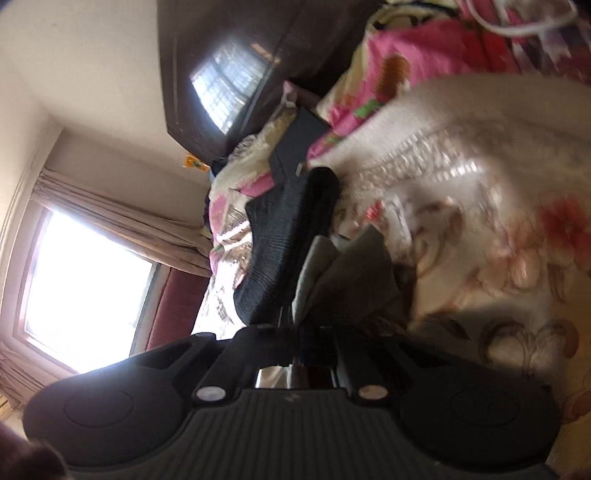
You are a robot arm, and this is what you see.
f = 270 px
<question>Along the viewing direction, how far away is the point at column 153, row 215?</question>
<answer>87.3 inches</answer>
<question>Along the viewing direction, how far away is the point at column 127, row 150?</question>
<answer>81.0 inches</answer>
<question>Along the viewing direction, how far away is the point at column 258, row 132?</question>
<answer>38.0 inches</answer>
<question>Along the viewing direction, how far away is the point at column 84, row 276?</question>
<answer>85.0 inches</answer>
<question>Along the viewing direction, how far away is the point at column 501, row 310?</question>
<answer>2.9 inches</answer>
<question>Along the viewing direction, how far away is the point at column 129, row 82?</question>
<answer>40.4 inches</answer>
